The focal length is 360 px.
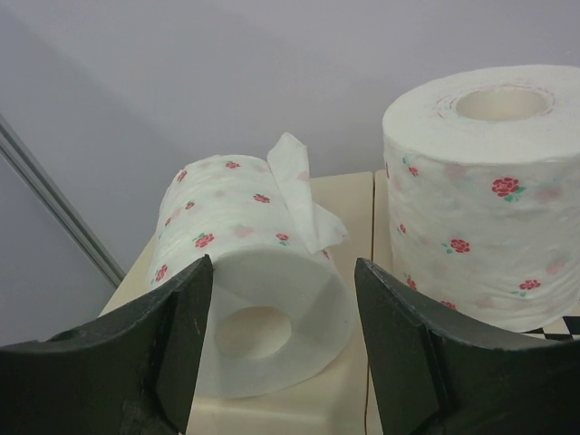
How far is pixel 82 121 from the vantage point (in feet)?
1.808

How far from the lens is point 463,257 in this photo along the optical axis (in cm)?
17.6

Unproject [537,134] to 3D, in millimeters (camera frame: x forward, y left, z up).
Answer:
(144, -102, 34)

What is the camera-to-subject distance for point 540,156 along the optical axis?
0.133m

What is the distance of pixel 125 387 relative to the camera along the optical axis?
2.76 inches

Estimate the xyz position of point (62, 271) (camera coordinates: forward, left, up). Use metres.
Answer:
(0.732, 0.472, -0.111)

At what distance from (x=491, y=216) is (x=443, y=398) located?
0.356ft

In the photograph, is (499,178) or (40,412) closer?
(40,412)

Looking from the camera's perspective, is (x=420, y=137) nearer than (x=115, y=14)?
Yes

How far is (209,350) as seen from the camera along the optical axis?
0.586ft

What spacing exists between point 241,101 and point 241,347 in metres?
0.326

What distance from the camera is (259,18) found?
14.40 inches

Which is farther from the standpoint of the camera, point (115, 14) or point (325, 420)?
point (115, 14)

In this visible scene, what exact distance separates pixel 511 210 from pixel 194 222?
0.144 meters

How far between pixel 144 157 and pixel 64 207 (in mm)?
286

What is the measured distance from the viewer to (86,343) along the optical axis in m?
0.067

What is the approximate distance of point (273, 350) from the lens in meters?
0.195

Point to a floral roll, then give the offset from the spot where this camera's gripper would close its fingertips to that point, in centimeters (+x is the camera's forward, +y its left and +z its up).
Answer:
(249, 281), offset (1.2, 1.6, -0.8)
